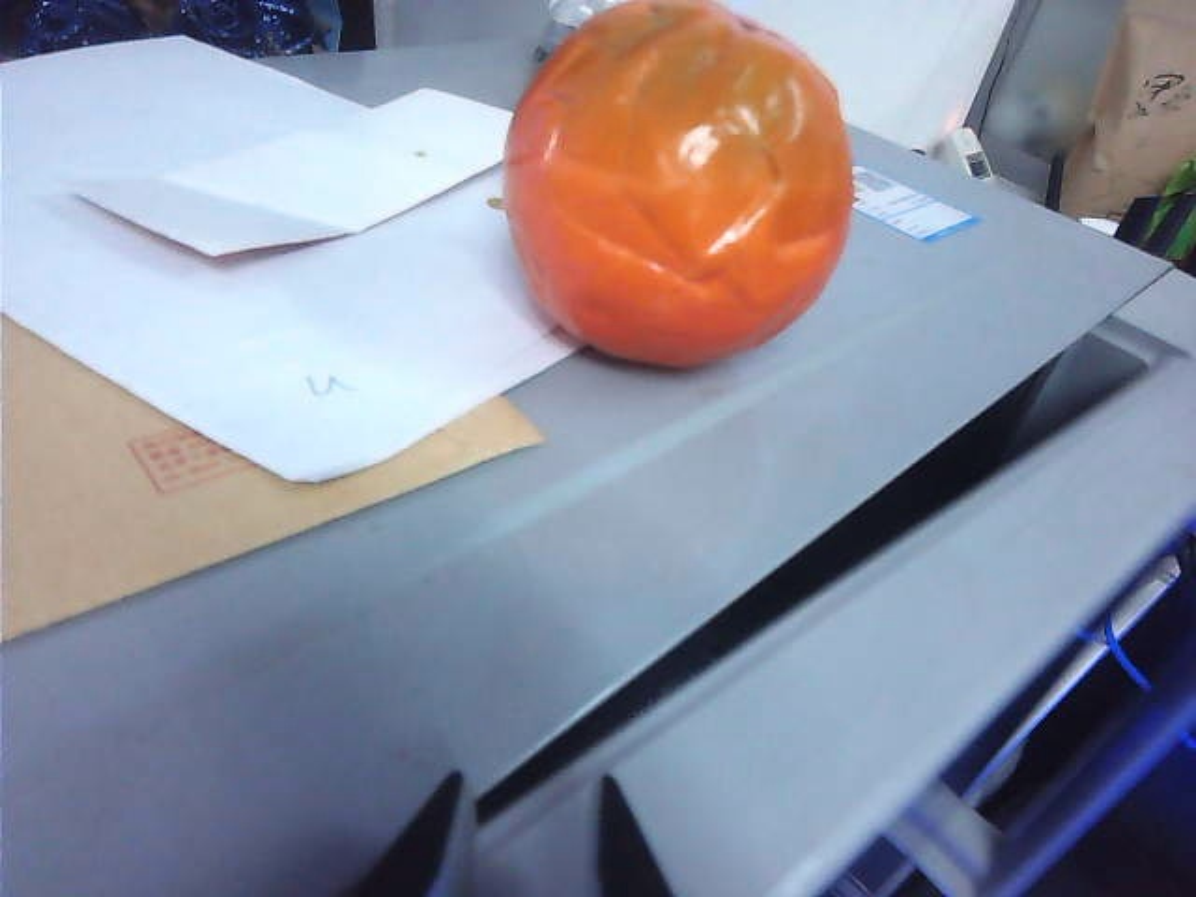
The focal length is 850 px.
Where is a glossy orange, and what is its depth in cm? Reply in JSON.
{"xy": [677, 178], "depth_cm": 15.4}
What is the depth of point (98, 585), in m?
0.12
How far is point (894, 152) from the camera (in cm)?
36.3
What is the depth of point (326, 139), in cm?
25.9
